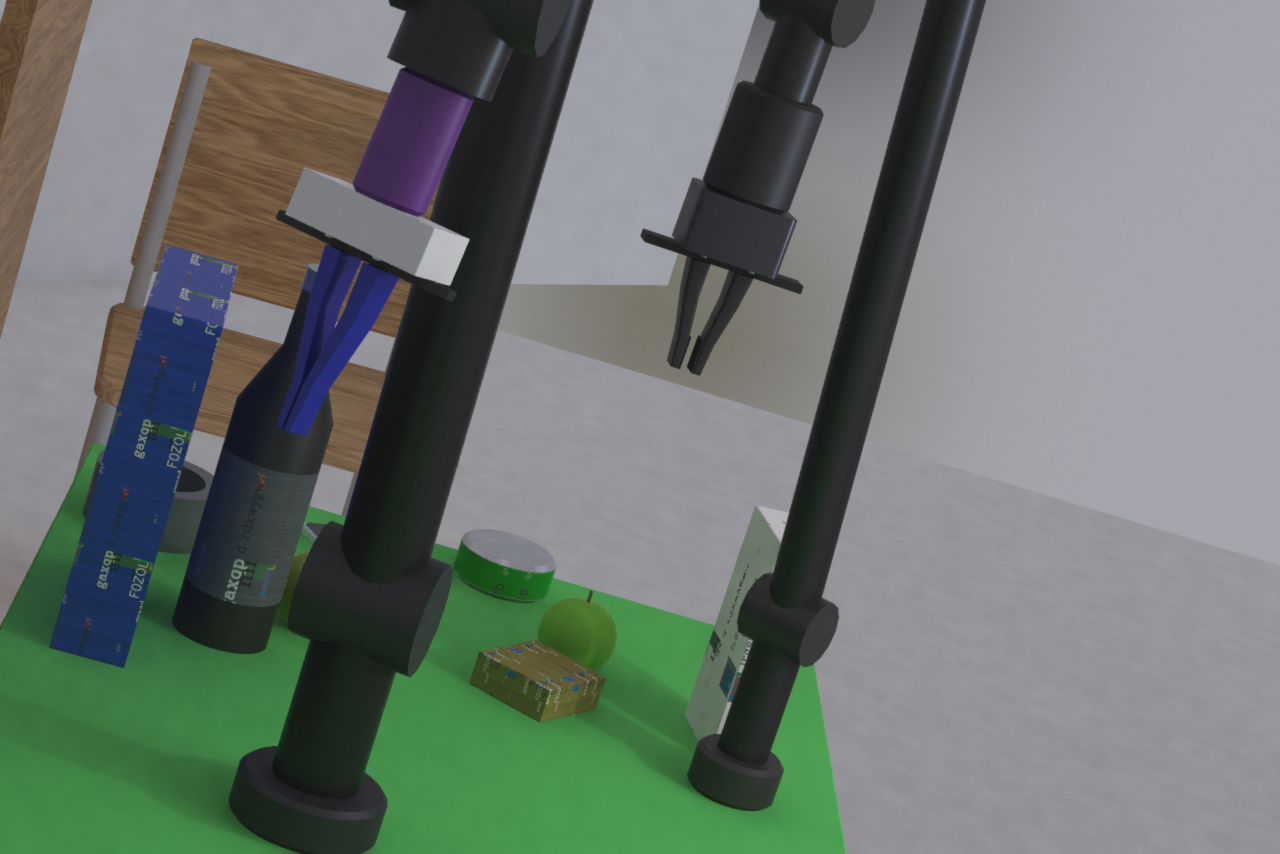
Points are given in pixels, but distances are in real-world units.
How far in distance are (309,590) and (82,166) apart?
4.318 m

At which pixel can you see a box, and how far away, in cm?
(144, 456), 251.9 cm

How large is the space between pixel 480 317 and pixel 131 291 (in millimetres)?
2696

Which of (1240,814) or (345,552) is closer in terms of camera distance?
(345,552)

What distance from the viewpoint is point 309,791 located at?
7.739ft

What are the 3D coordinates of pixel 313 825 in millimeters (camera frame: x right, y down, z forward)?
(-219, 268, 2342)

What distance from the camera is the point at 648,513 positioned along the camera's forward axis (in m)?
6.344

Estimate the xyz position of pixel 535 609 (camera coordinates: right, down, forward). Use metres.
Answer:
(-0.089, 0.156, 2.977)

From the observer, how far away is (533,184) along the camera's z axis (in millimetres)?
2229

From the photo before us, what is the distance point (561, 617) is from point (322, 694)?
0.508m

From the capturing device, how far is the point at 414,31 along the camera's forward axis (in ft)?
6.225

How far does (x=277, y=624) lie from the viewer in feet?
9.023

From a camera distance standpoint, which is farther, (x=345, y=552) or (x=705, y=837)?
(x=705, y=837)

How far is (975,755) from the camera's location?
5633mm

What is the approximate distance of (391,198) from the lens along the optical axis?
1.906 metres

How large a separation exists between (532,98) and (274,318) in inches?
183.34

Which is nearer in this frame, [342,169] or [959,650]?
[342,169]

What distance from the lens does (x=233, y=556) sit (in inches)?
103.86
